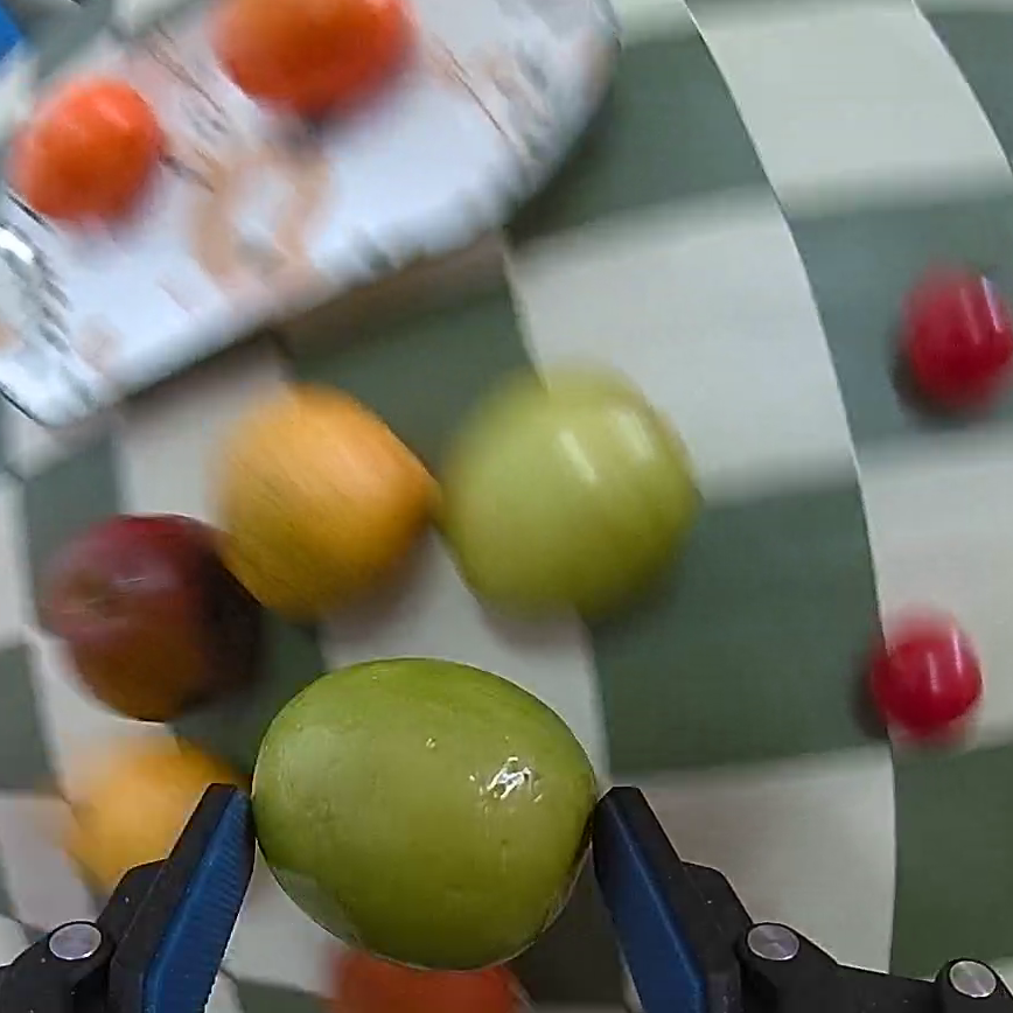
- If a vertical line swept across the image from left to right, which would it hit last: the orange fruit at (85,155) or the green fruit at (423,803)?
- The green fruit.
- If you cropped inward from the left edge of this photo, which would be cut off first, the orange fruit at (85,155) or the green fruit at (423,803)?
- The orange fruit.
